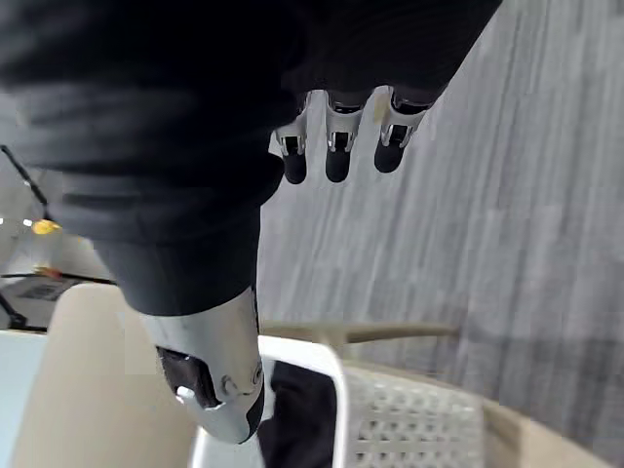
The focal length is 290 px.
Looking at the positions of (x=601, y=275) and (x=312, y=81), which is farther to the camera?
(x=601, y=275)

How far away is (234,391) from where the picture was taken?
9.3 cm

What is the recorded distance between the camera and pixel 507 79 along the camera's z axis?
742 mm

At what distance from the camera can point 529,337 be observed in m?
0.574

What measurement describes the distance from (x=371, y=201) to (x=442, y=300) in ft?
1.477

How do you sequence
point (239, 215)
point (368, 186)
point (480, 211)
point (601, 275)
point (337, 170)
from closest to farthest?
point (239, 215) < point (337, 170) < point (601, 275) < point (480, 211) < point (368, 186)

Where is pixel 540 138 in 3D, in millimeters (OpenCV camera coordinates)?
(516, -234, 642)

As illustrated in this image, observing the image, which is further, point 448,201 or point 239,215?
point 448,201

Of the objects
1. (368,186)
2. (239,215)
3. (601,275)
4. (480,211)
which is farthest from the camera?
(368,186)

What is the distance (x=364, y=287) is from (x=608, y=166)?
63.0 cm

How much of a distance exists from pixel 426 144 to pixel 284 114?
0.968 m

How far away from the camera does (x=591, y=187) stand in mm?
551

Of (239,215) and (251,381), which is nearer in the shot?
(239,215)

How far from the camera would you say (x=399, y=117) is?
0.463ft

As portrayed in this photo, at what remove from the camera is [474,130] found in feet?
2.560

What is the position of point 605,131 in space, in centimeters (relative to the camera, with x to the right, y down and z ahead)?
(57.5, -21.9, 55.1)

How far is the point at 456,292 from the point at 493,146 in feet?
1.205

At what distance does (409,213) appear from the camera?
2.923 feet

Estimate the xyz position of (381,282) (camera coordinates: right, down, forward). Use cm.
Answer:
(23.7, 11.1, 90.3)

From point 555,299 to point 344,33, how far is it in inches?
27.19

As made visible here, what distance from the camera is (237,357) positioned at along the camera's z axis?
0.087 metres

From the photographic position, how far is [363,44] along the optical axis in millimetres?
76

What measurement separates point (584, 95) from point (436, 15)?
79.3cm
